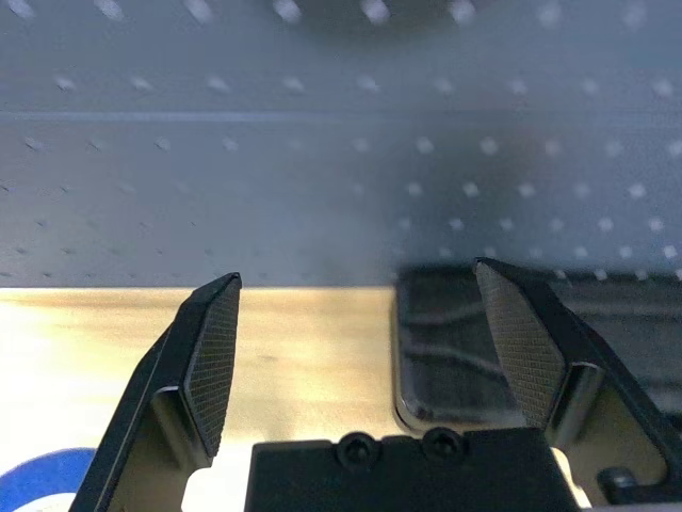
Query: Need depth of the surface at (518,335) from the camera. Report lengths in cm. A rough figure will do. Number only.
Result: 10
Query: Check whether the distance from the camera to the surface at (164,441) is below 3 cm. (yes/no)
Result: No
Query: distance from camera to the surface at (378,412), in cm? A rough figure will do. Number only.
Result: 25
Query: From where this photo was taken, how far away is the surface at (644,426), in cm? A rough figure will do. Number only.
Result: 7
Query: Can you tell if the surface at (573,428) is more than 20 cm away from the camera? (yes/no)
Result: No
